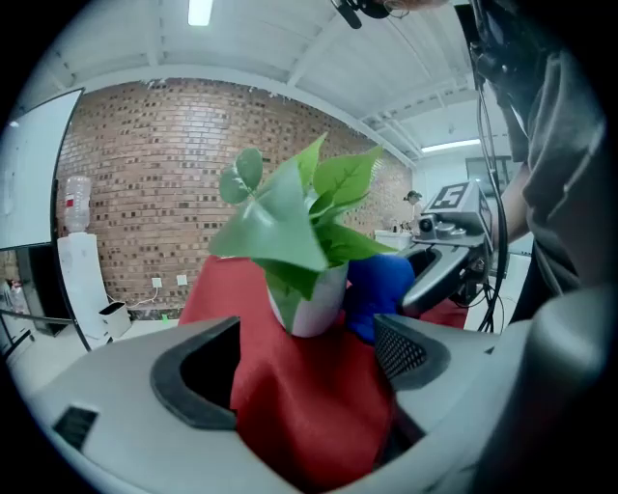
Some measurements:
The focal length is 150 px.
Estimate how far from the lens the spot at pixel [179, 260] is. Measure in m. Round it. around 1.1 metres
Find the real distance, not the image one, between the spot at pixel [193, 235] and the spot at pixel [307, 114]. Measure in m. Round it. around 2.1 metres
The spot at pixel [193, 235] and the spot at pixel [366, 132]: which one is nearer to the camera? the spot at pixel [193, 235]
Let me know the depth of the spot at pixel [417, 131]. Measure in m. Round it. around 2.5 metres
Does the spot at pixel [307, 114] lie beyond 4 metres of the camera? no
